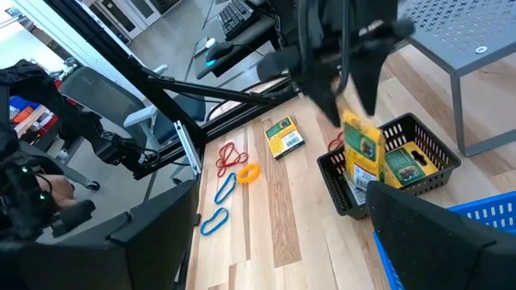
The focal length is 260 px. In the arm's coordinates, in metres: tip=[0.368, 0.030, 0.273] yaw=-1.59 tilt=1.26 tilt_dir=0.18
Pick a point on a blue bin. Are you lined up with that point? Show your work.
Blue bin: at (492, 210)
Going straight down, the gripper lands: below the image
Error right in the image ≈ 0.123 m
Error up in the image ≈ 0.088 m
Image right, in the arm's axes = (cos(yaw), sin(yaw)) = (cos(-1.59), sin(-1.59)) = (-0.019, -1.000)
Image up, in the arm's axes = (-sin(yaw), cos(yaw)) = (1.000, -0.019)
Move = error right × image right + error up × image up = 0.123 × (-0.019, -1.000) + 0.088 × (1.000, -0.019) = (0.086, -0.125) m
Target = tip + move = (0.368, 0.030) + (0.086, -0.125) = (0.454, -0.095) m
Length of the move = √(0.086² + (-0.125)²) = 0.152 m
Lined up (within 0.02 m)? 0.152 ≥ 0.02, so no
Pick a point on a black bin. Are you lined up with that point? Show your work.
Black bin: at (404, 130)
Going straight down, the gripper lands: below the image
Error right in the image ≈ 0.097 m
Error up in the image ≈ 0.242 m
Image right, in the arm's axes = (cos(yaw), sin(yaw)) = (cos(-1.59), sin(-1.59)) = (-0.019, -1.000)
Image up, in the arm's axes = (-sin(yaw), cos(yaw)) = (1.000, -0.019)
Move = error right × image right + error up × image up = 0.097 × (-0.019, -1.000) + 0.242 × (1.000, -0.019) = (0.240, -0.102) m
Target = tip + move = (0.368, 0.030) + (0.240, -0.102) = (0.608, -0.072) m
Length of the move = √(0.240² + (-0.102)²) = 0.261 m
Lined up (within 0.02 m)? 0.261 ≥ 0.02, so no
